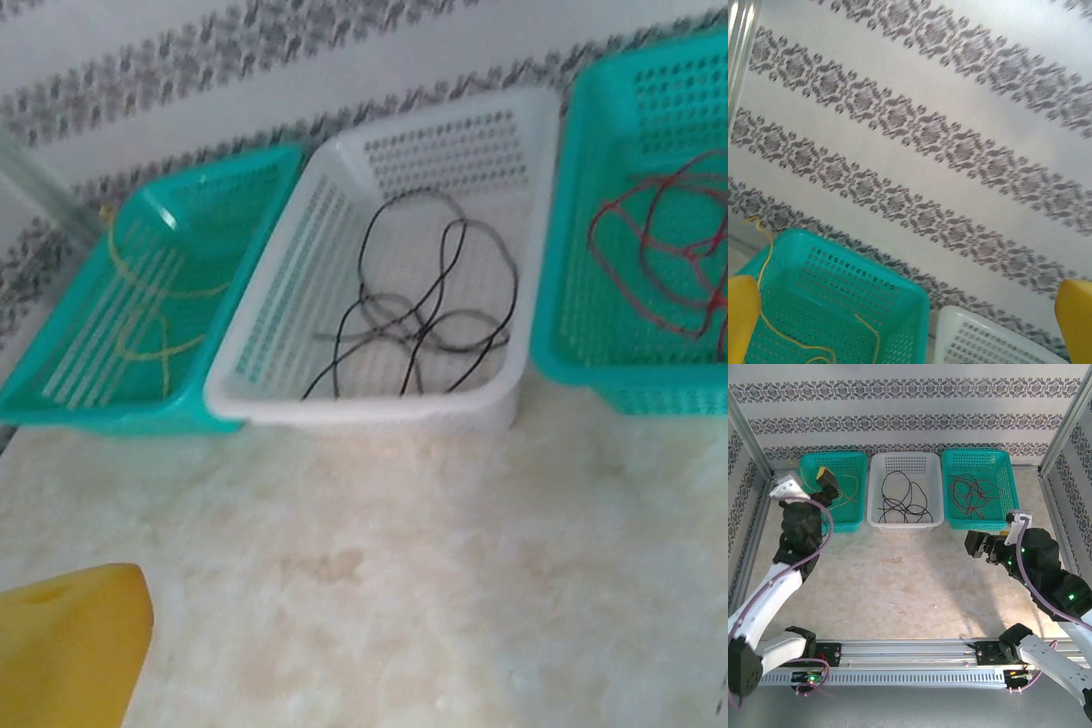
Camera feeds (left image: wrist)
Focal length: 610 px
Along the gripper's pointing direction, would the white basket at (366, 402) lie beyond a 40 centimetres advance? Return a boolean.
False

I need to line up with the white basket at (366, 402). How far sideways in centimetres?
left by 5.1

